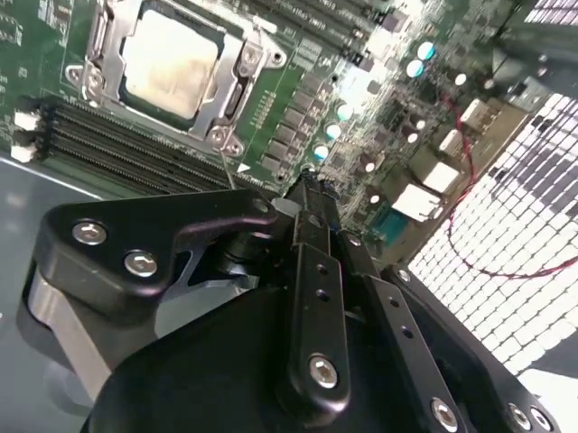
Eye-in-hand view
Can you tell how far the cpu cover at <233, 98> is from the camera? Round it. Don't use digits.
Eight inches.

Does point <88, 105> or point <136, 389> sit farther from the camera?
Point <88, 105>.

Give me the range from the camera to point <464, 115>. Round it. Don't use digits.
Seven inches.

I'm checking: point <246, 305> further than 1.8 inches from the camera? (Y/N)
Y.

